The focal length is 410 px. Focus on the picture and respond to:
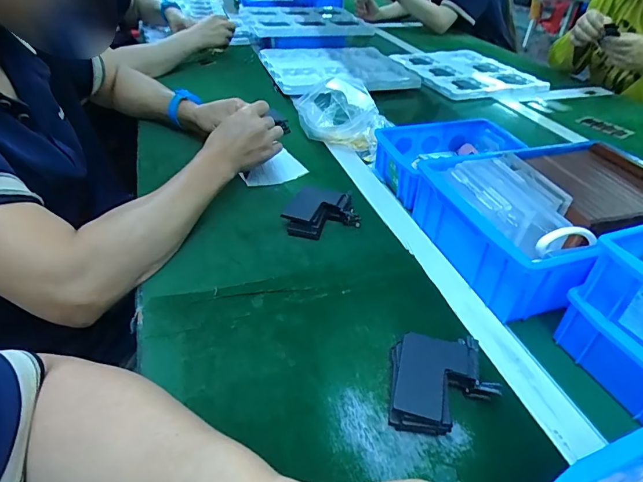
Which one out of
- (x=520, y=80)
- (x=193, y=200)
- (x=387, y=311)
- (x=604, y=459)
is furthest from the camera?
(x=520, y=80)

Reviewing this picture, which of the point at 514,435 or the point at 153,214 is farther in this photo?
the point at 153,214

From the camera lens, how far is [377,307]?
41.7cm

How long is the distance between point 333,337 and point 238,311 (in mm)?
95

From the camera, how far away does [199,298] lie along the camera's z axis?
0.411 m

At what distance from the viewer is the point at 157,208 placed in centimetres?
42.8

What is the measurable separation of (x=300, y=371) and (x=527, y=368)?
0.202 m

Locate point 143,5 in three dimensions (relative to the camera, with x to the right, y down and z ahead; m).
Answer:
(-0.530, -0.702, 1.230)

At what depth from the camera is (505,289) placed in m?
0.397

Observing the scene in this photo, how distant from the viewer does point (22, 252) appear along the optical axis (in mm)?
356

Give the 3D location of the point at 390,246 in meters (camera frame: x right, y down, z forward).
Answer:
(0.083, 0.007, 0.496)

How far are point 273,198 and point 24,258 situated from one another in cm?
29.4

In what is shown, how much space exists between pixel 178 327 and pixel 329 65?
0.796 meters

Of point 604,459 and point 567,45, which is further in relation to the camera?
point 567,45

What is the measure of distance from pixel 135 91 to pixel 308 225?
0.458 metres

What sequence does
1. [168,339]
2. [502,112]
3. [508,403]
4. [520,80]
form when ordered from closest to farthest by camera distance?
[508,403] < [168,339] < [502,112] < [520,80]

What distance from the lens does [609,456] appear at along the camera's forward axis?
0.246 meters

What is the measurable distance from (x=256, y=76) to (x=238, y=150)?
57.0 centimetres

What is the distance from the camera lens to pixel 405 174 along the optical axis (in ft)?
1.829

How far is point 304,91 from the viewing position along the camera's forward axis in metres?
0.882

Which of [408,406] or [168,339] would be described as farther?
[168,339]

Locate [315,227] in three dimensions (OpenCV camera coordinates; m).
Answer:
(-0.008, -0.016, 0.493)

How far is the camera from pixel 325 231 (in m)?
0.515
